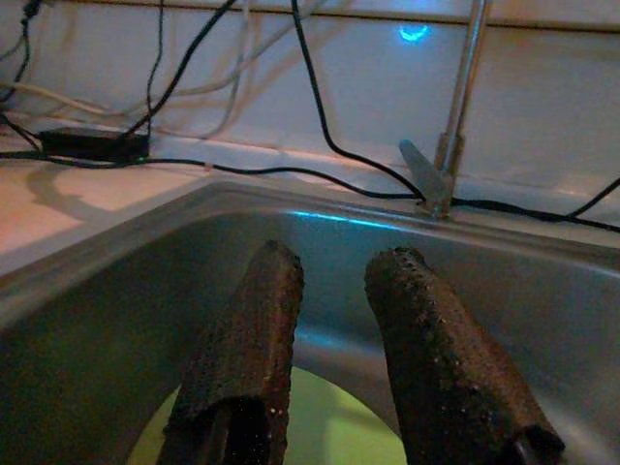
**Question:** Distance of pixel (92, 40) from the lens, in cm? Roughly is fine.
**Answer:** Estimated at 52 cm.

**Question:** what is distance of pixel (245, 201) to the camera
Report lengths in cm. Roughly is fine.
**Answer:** Roughly 43 cm from the viewpoint.

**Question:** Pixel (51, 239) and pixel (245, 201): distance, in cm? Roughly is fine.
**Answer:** That's roughly 19 cm.

